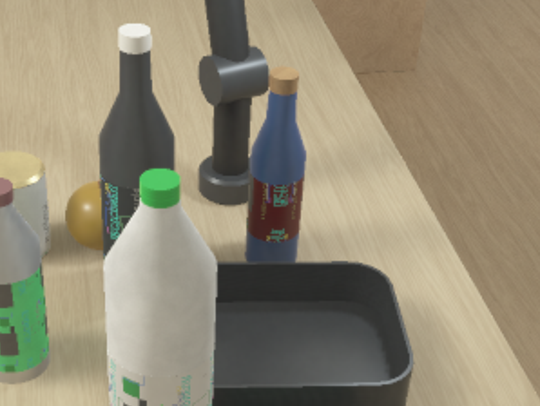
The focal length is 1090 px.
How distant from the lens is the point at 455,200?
104.87 inches

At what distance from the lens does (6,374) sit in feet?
3.42

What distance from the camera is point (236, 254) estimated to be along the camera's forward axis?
124.9 cm

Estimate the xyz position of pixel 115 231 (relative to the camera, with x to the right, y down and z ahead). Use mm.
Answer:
(-159, 29, 1113)

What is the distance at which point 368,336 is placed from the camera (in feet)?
3.73

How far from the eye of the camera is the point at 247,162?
1331mm

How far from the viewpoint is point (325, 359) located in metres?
1.10

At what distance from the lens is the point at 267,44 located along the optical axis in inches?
67.43

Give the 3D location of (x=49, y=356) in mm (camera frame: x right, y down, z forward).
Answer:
(-222, 154, 1080)

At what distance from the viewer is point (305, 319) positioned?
1.15 metres

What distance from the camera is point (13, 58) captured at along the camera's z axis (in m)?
1.63

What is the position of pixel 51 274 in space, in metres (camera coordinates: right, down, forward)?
(-0.243, 0.079, 1.198)
